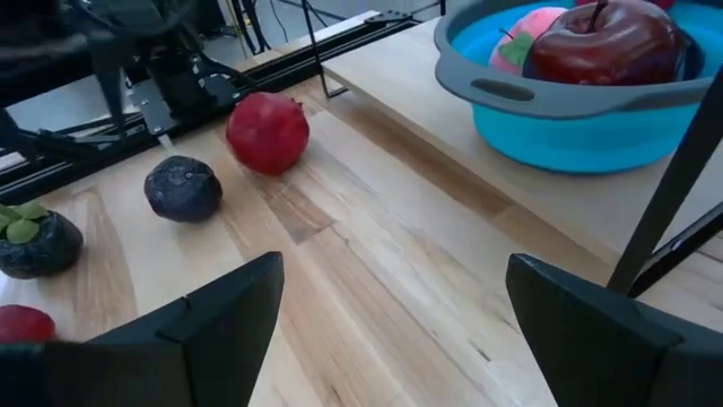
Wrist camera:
How far apart sideways are the gripper tips and the red fruit located at (267,126), and in what direction?
A. left: 101mm
B. right: 101mm
Answer: A.
Gripper-to-apple located at (613,43) alignment offset, please.
A. left: 117mm and down: 68mm
B. right: 117mm and down: 68mm
C. left: 117mm and up: 68mm
D. right: 117mm and up: 68mm
Answer: D.
How much space is there between your fingertips and the blue bowl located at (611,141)?
A. 176mm
B. 82mm
Answer: A.
If the hand keeps moving straight where it points, how far until the fingertips are level with the apple located at (613,43)?
A. 52mm
B. 108mm
C. 25mm
D. 12mm
Answer: B.
